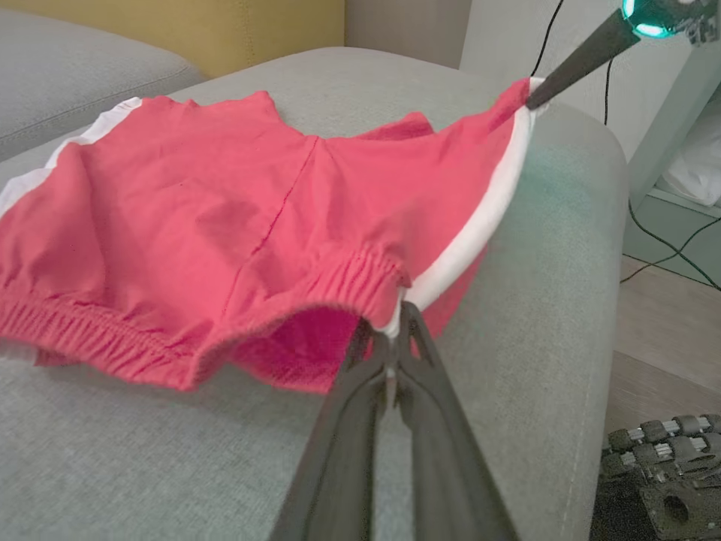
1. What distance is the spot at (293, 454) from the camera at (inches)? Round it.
6 in
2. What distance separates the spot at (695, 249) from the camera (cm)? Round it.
80 cm
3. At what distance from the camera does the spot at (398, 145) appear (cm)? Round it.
30 cm
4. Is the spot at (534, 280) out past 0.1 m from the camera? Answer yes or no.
yes
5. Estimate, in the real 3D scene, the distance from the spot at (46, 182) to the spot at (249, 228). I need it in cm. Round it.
12 cm
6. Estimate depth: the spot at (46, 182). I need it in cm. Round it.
22 cm
